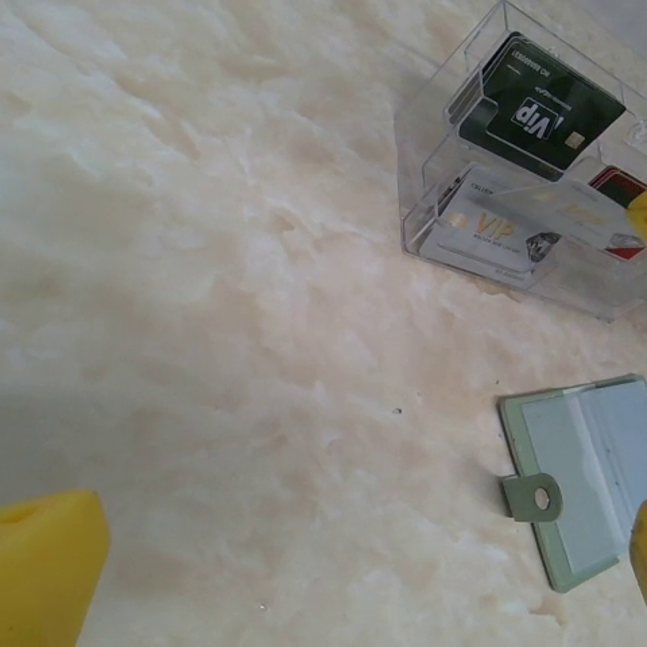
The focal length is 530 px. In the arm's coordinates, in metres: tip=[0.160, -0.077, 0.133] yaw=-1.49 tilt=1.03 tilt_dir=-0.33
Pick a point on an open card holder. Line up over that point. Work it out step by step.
Open card holder: at (593, 477)
Where the gripper would land: (178, 549)
Gap right in the picture ≈ 0.236 m
Gap up in the picture ≈ 0.047 m
Picture right, in the arm's axes = (cos(yaw), sin(yaw)) = (cos(-1.49), sin(-1.49)) = (0.081, -0.997)
Picture up, in the arm's axes = (-sin(yaw), cos(yaw)) = (0.997, 0.081)
Move = gap right × picture right + gap up × picture up = 0.236 × (0.081, -0.997) + 0.047 × (0.997, 0.081) = (0.066, -0.231) m
Target = tip + move = (0.160, -0.077) + (0.066, -0.231) = (0.226, -0.308) m
Length of the move = √(0.066² + (-0.231)²) = 0.240 m
Already lined up (within 0.02 m)? 0.240 ≥ 0.02, so no
